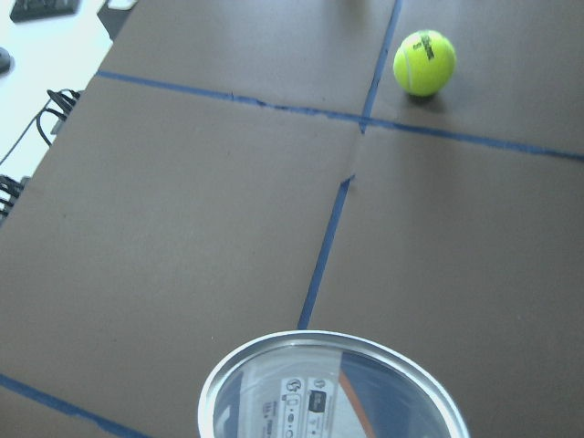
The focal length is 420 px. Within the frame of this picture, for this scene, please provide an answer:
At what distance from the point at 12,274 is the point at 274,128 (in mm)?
357

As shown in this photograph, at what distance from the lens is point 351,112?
52.6cm

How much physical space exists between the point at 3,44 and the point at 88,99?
0.41 m

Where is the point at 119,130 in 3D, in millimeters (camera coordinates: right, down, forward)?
(-231, -121, 569)

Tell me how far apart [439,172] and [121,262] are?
14.63 inches

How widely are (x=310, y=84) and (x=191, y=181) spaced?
0.657ft

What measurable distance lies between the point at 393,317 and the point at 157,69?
0.47m

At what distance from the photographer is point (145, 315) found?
451 mm

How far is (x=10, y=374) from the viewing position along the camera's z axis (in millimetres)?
444

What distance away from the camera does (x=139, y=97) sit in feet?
1.94

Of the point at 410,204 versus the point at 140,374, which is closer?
the point at 140,374

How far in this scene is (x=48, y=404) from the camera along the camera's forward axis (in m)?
0.42

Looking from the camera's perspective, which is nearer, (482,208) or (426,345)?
(426,345)

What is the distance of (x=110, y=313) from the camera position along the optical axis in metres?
0.46

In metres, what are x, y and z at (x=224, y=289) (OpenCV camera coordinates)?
(-0.072, 0.072, 0.451)

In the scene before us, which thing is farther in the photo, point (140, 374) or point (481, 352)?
point (140, 374)

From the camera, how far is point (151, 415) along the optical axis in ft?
1.33

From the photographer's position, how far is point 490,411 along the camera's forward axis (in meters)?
0.37

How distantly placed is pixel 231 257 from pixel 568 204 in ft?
1.17

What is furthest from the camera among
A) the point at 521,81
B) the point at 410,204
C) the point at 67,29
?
the point at 67,29

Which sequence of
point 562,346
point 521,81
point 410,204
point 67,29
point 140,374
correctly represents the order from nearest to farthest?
point 562,346 → point 140,374 → point 410,204 → point 521,81 → point 67,29

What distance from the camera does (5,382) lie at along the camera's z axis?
441 millimetres

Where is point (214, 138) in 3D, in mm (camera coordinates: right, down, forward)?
(-99, -106, 541)
